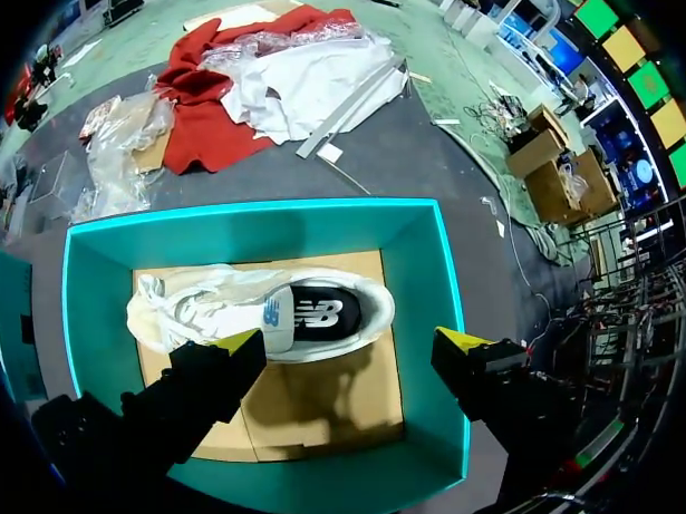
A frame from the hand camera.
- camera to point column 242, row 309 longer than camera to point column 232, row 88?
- No
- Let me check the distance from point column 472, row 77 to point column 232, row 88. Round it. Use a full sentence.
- The direct distance between point column 472, row 77 and point column 232, row 88 works out to 2.89 metres.
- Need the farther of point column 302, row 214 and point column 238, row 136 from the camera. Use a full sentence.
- Of point column 302, row 214 and point column 238, row 136, the camera is farther from point column 238, row 136.
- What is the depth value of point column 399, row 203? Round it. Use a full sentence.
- Looking through the camera, point column 399, row 203 is about 0.19 metres away.
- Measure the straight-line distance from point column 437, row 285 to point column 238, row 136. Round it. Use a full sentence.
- From point column 437, row 285 to point column 238, row 136 it is 1.33 metres.
